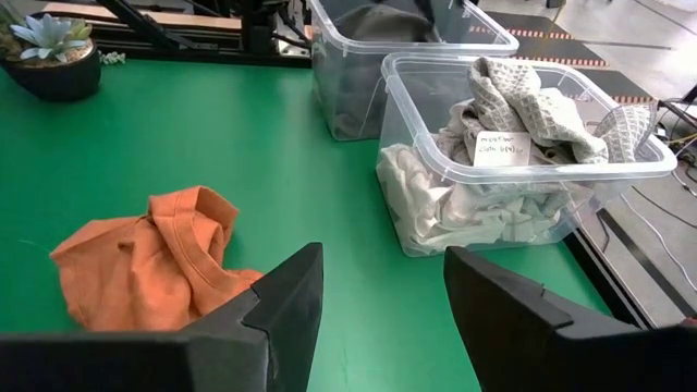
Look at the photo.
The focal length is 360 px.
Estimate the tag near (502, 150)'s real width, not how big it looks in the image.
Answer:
0.026 m
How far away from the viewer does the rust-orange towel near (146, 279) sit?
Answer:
0.235 m
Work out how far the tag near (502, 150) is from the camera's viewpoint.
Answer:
0.268 m
